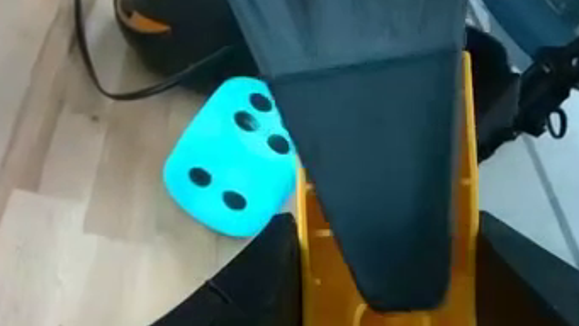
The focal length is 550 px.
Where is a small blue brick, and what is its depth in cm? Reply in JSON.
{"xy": [230, 167], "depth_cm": 35.2}
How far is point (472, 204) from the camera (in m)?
0.096
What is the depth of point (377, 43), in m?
0.077
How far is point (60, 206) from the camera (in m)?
0.338
